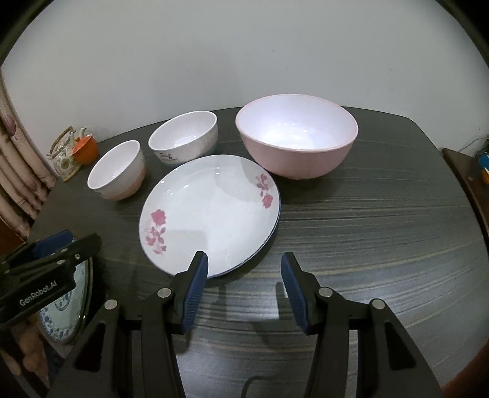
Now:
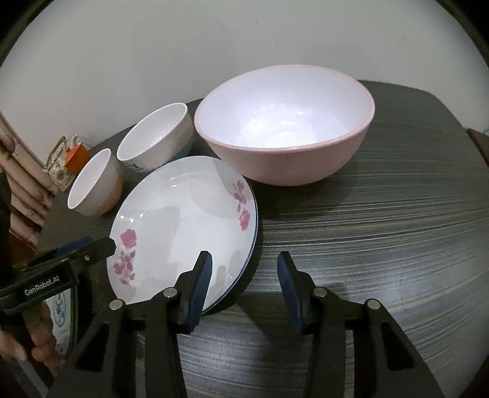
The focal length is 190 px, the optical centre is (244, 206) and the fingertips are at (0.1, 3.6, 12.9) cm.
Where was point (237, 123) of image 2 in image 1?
[265, 129]
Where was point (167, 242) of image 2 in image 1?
[196, 220]
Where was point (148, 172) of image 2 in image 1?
[179, 164]
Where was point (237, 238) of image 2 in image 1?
[261, 214]
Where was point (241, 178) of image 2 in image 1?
[264, 171]
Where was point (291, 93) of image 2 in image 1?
[301, 115]
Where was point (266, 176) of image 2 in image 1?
[283, 169]
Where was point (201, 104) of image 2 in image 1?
[240, 111]
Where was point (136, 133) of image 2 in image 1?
[168, 129]
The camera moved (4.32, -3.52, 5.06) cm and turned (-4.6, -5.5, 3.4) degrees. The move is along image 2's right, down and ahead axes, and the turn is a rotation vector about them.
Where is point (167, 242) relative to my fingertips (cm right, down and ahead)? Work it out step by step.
Same point in image 1: (196, 220)
Lens distortion: too large to triangulate
Estimated depth ~ 17.7 cm
Right of the camera ~ -7.8 cm
Down from the camera ~ 3.5 cm
From the fingertips = (right, down, depth) - fingertips = (-7.8, 3.5, 17.7) - (0.1, 3.6, 12.9) = (-7.9, -0.1, 4.8) cm
If I closed now, would that point be between the fingertips? no
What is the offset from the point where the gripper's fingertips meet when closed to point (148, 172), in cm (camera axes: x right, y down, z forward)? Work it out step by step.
Same point in image 1: (179, 164)
Lens distortion: too large to triangulate
Estimated depth ~ 20.5 cm
Right of the camera ~ -11.6 cm
Down from the camera ~ -4.1 cm
From the fingertips = (right, down, depth) - fingertips = (-11.6, -4.1, 20.5) - (0.1, 3.6, 12.9) = (-11.7, -7.7, 7.6) cm
If I closed now, would that point be between the fingertips? no
